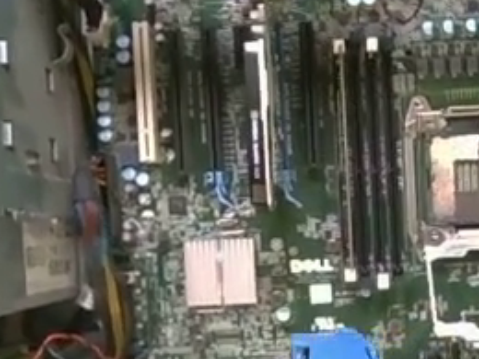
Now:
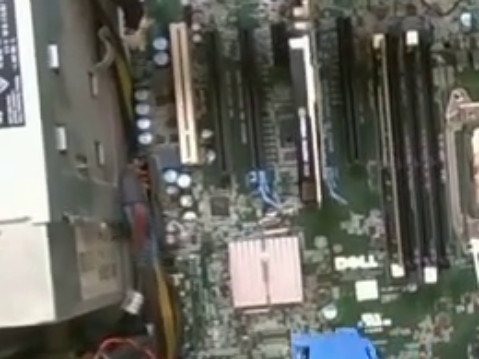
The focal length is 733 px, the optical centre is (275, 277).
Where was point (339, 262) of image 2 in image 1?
[295, 265]
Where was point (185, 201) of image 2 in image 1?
[143, 199]
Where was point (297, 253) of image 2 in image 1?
[252, 254]
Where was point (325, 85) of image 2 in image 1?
[285, 88]
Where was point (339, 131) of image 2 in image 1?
[298, 134]
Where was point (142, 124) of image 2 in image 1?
[103, 121]
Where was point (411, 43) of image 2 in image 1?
[371, 49]
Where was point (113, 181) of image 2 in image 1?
[68, 177]
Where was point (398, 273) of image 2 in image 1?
[351, 278]
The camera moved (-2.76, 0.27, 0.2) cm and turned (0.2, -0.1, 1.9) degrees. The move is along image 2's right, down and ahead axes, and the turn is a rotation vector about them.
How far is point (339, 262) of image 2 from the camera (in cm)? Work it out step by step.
Same point in image 1: (295, 265)
Lens distortion: small
With the camera's turn undone = (295, 265) rotated by (-0.2, 0.1, -1.9) degrees = (296, 267)
Shift in x = 296 - 339 = -43 px
Pixels from centre = 296 - 275 = 21 px
Depth = (focal length * move right - pixels from centre * move ahead) / shift = (733 * (-2.76) - 21 * 0.2) / (-43) = (-2023.08 - 4.2) / (-43) = -2027.28 / (-43) = 47.1 cm
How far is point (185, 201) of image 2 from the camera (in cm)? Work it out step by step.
Same point in image 1: (143, 199)
Lens distortion: small
With the camera's turn undone = (143, 199) rotated by (-0.2, 0.1, -1.9) degrees = (142, 206)
Shift in x = 142 - 185 = -43 px
Pixels from centre = 142 - 275 = -133 px
Depth = (focal length * move right - pixels from centre * move ahead) / shift = (733 * (-2.76) - (-133) * 0.2) / (-43) = (-2023.08 - (-26.6)) / (-43) = -1996.48 / (-43) = 46.4 cm
